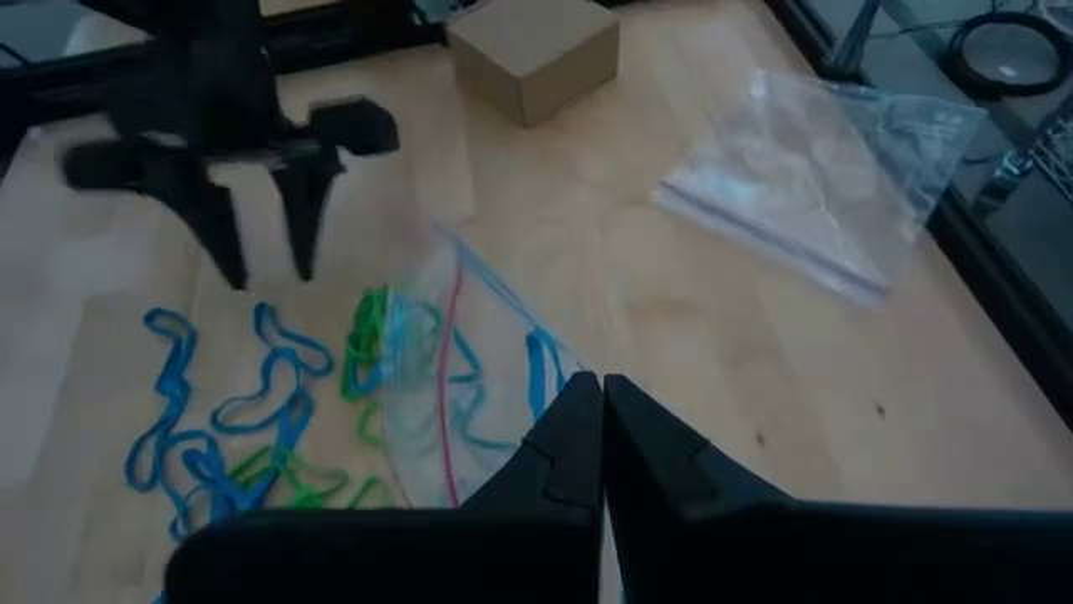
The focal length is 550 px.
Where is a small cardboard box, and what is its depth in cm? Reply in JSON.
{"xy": [533, 47], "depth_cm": 42.5}
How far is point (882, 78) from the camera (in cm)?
42.0
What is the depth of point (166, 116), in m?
0.283
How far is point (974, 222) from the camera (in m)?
0.341
